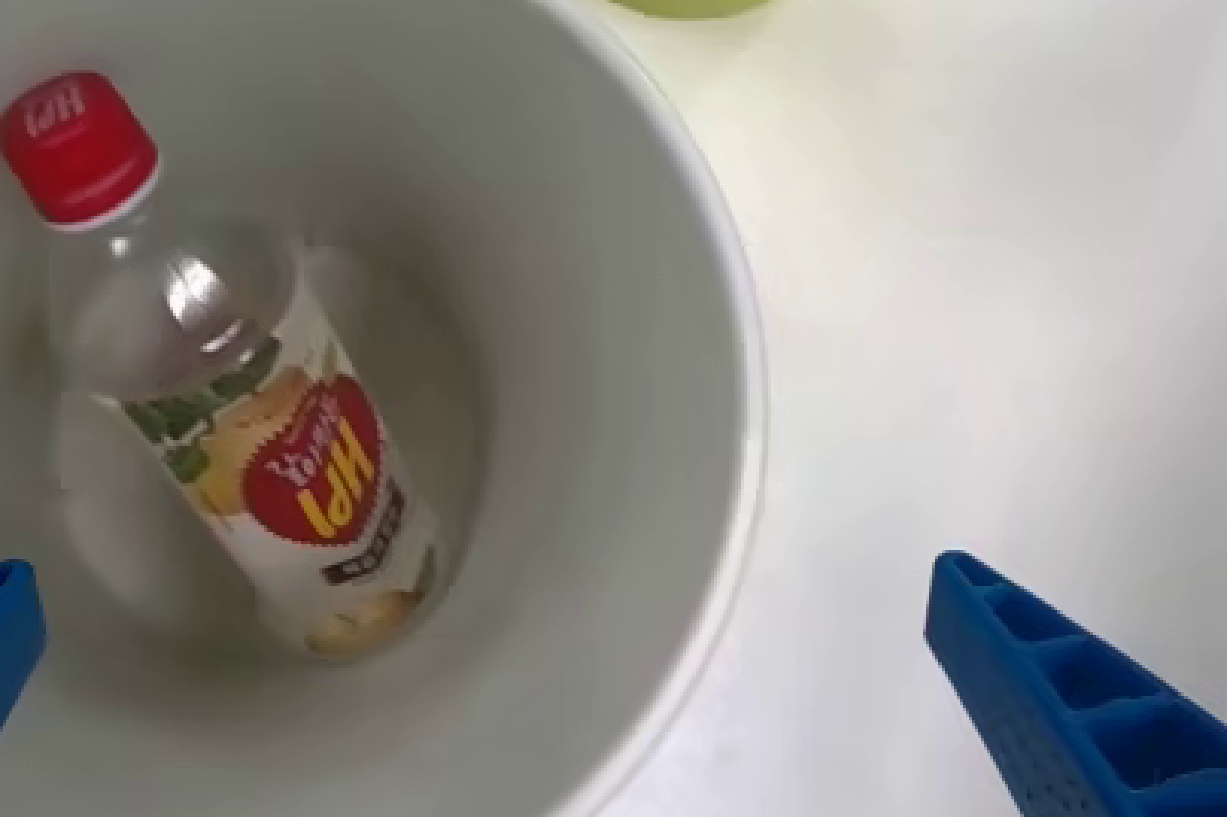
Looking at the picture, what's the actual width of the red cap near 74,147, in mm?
About 30 mm

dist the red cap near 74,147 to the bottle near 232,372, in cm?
About 6.5 cm

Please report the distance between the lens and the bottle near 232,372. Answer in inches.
About 11.5 in

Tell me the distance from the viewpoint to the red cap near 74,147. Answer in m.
About 0.278 m

